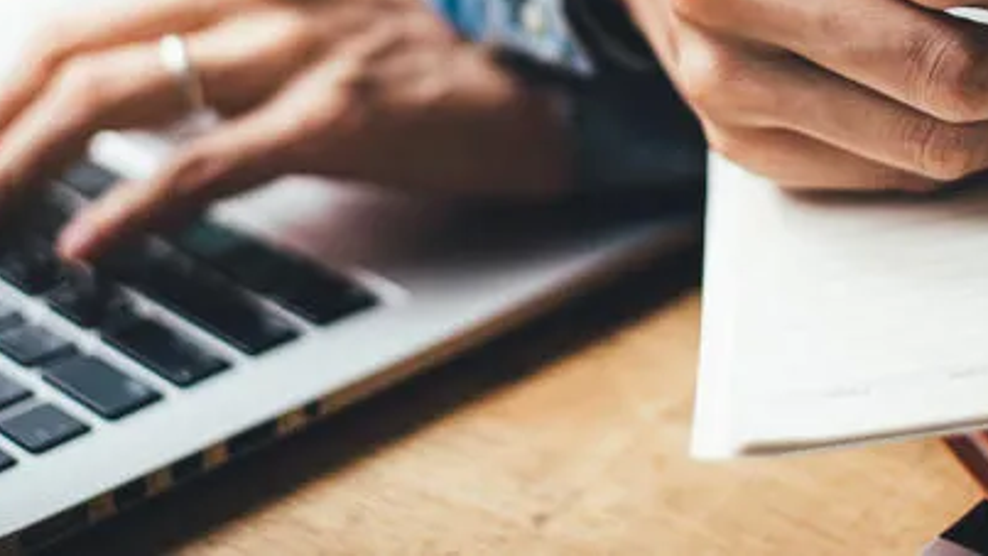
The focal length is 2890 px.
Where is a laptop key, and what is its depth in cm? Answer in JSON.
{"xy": [278, 275], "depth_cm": 65.7}
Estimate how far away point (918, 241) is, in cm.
57.8
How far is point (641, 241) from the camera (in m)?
0.681
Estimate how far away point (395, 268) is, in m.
0.666
